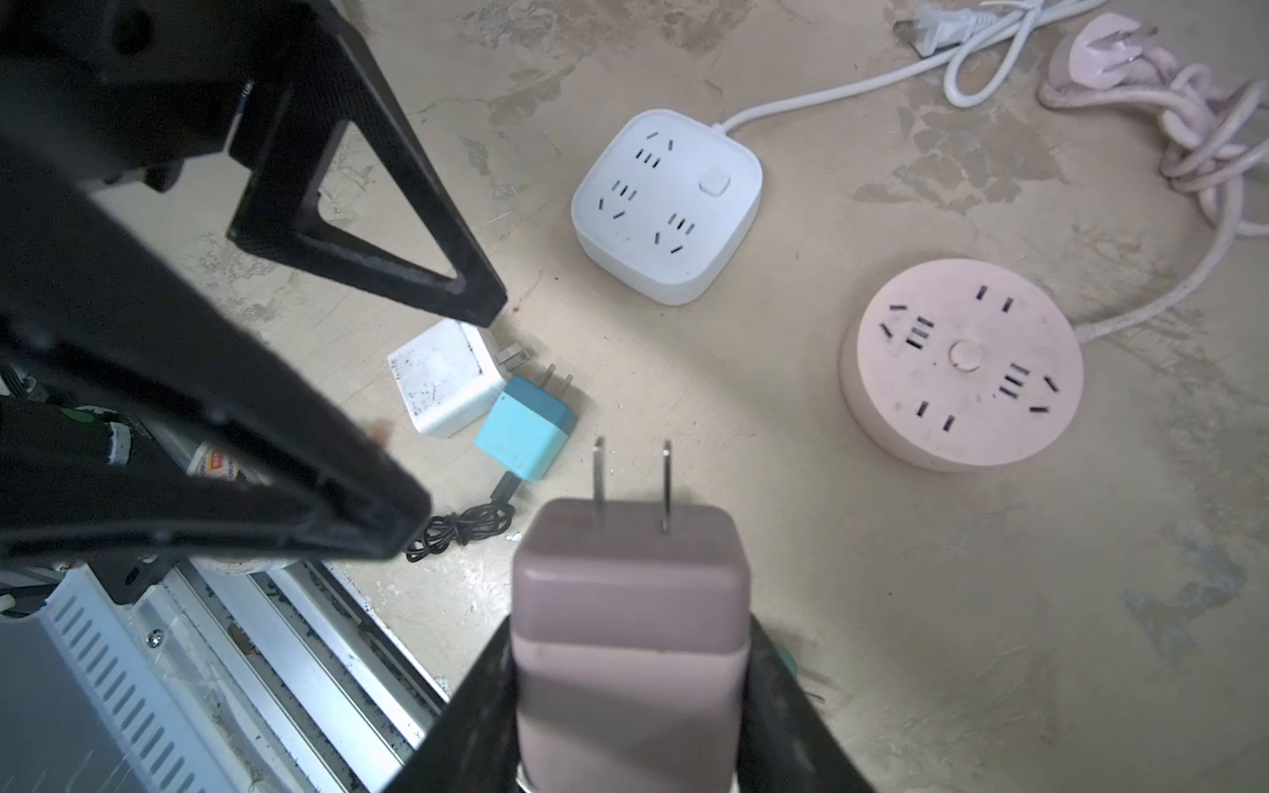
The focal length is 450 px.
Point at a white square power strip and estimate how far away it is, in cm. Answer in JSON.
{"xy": [667, 193], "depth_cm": 26.4}
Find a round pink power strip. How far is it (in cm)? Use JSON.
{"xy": [962, 361], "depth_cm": 21.8}
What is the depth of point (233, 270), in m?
0.34
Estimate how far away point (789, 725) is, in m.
0.07
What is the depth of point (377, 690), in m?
0.25
